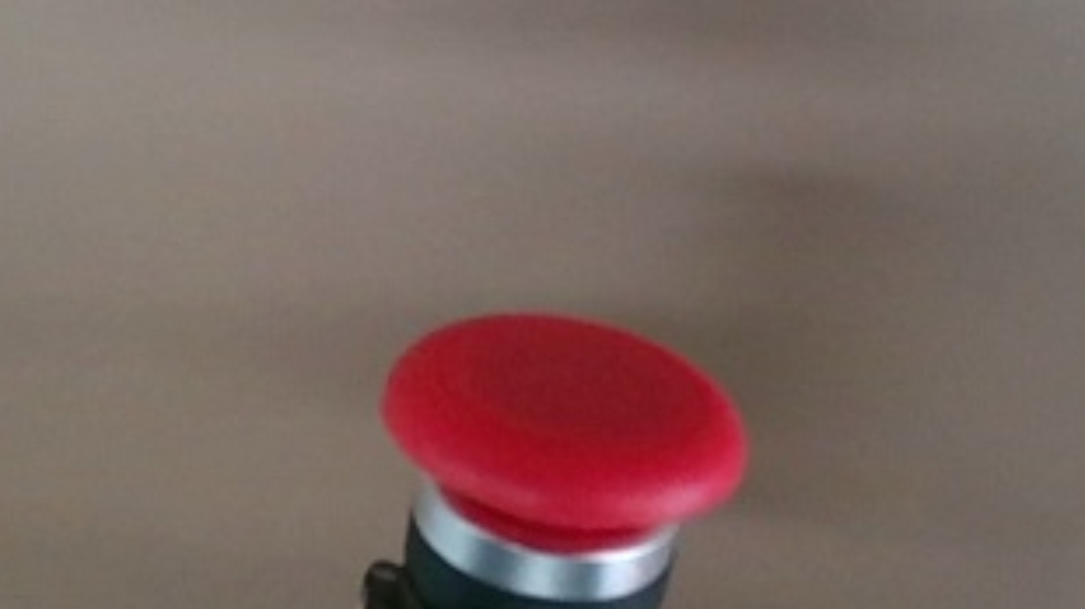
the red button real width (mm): 39
